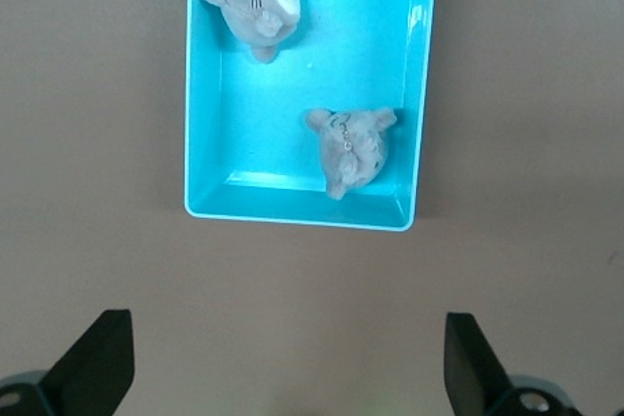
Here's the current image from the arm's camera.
Operator: Say the depth of the small grey plush toy near (257, 0).
Options: 28 centimeters | 14 centimeters | 54 centimeters
Robot: 54 centimeters
Operator: wrist camera vertical offset from the gripper's centerline to the small grey plush toy near (257, 0)
Options: down 17 centimeters | up 17 centimeters
Robot: up 17 centimeters
Operator: quick check: the small grey plush toy near (257, 0) left or right of the tool tip
Options: right | left
Robot: left
